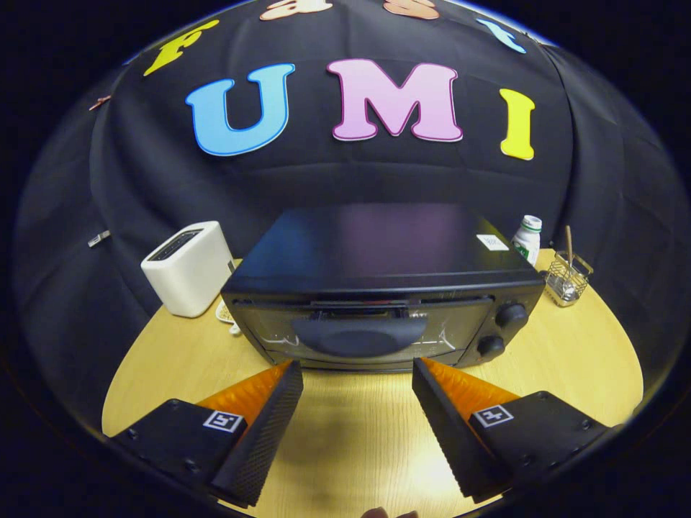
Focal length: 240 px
Distance from the green label at pixel [527, 239] to point [253, 352] in inches? 21
What's the z-distance of the green label at pixel [527, 239] from the camera in inches? 14
I'd like the distance from the camera to point [224, 198]. (Unit: inches) 28
